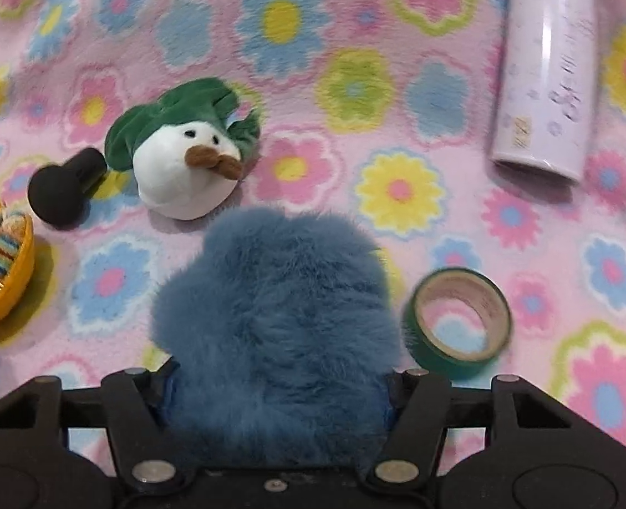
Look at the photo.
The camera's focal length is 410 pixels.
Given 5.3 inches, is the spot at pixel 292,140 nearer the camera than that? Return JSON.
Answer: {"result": false}
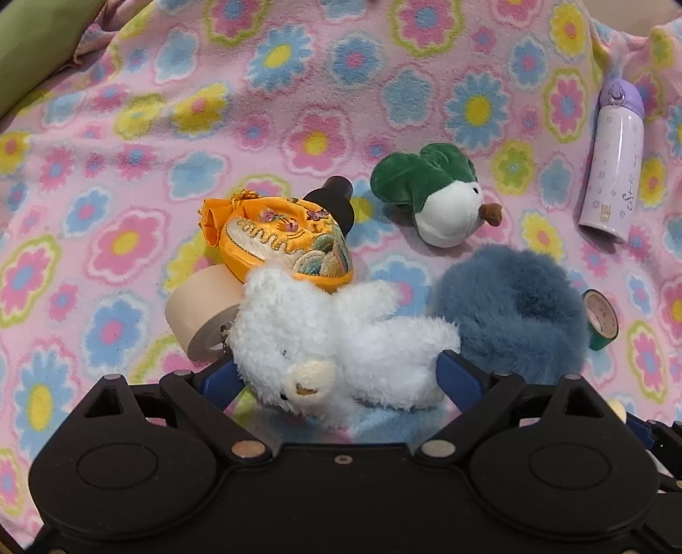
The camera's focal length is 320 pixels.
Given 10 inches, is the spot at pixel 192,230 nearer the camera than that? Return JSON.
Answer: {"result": true}
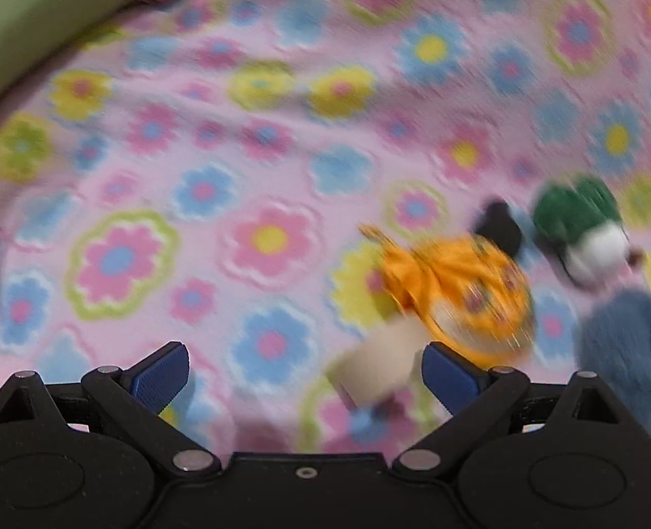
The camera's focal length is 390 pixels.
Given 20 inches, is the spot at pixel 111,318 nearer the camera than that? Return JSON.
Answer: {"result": true}
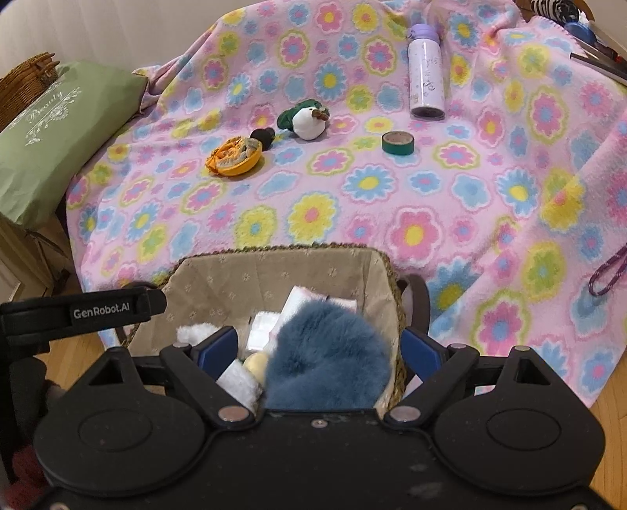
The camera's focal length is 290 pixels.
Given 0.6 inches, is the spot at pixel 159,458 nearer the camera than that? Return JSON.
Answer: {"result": false}
